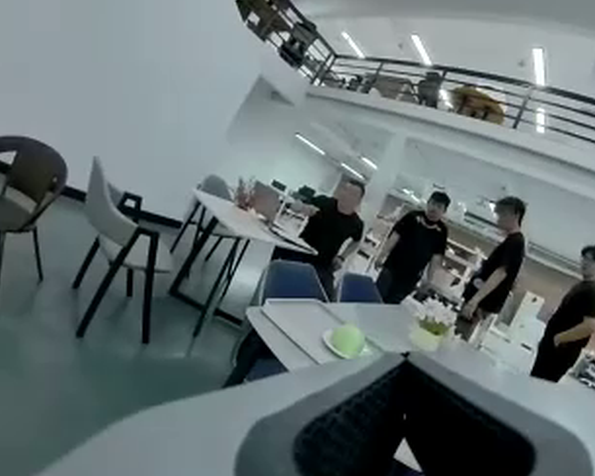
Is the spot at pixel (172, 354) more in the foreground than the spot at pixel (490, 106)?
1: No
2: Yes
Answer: 2
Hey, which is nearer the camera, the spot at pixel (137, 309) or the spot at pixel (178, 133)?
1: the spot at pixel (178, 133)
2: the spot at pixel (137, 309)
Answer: 2
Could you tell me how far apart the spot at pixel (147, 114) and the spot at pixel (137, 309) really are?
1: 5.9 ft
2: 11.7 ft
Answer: 1
